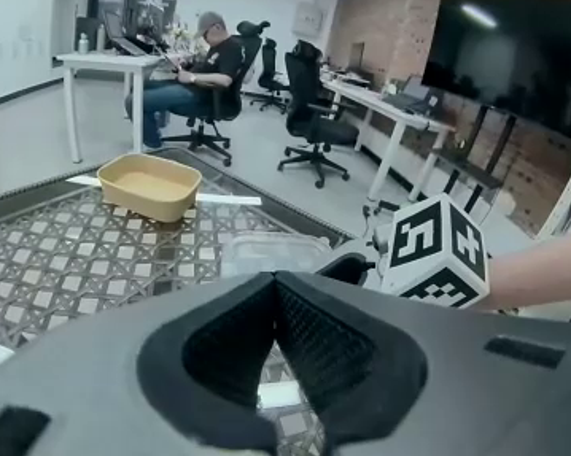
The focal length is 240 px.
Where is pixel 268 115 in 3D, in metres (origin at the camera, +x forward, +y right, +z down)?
(3.375, -0.261, -1.712)

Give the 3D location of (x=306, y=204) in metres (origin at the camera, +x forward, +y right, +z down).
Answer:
(1.718, 0.148, -0.166)

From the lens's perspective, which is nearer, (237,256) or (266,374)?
(266,374)

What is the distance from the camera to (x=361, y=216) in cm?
177.0

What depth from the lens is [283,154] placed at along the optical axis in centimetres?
231.3

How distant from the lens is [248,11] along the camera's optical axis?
3.130 metres

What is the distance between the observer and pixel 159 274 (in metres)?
0.304

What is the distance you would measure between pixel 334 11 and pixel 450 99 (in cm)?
350.1

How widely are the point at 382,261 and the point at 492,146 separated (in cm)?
199.4

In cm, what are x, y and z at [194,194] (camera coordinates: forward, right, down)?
(38.4, -15.1, -5.1)

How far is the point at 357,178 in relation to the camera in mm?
2269

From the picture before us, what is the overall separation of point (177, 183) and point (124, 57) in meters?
1.482

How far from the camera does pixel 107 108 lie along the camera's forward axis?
7.059 feet

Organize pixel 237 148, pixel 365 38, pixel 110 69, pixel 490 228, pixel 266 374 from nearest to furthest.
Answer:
1. pixel 266 374
2. pixel 110 69
3. pixel 490 228
4. pixel 237 148
5. pixel 365 38

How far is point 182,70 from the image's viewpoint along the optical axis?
4.342 feet

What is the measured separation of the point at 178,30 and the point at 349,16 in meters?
2.854

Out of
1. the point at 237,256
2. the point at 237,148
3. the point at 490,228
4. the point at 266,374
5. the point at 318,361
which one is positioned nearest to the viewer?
the point at 318,361

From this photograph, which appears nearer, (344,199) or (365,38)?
(344,199)

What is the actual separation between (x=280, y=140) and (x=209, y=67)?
1355 mm

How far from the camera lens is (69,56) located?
0.897 m

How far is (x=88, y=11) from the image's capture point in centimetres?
233.6

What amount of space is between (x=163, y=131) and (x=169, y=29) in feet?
5.853
